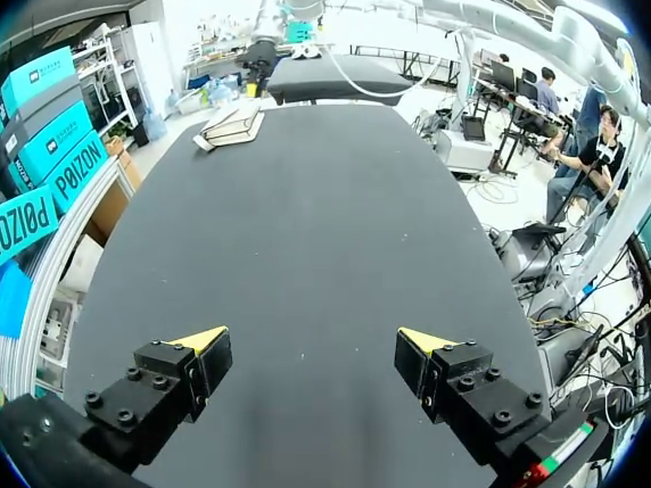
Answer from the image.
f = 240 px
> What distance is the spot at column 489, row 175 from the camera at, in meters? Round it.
about 1.76 meters
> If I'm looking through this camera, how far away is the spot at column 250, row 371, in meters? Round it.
about 0.22 meters
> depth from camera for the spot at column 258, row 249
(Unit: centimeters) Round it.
about 33 centimeters
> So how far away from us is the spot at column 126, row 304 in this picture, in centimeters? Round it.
about 26 centimeters
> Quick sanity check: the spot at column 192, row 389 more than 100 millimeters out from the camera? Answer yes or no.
no
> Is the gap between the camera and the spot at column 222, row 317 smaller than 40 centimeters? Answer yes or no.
yes
